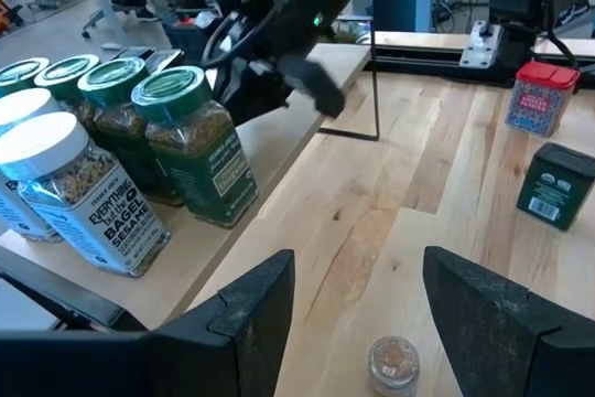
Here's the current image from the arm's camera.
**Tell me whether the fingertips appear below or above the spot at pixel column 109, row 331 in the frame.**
above

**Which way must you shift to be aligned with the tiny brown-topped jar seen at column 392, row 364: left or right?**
right

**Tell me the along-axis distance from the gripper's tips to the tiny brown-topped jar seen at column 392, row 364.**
~115 mm

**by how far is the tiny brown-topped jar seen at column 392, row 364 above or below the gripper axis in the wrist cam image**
down: 153 mm

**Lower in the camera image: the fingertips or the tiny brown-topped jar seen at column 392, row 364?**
the tiny brown-topped jar seen at column 392, row 364

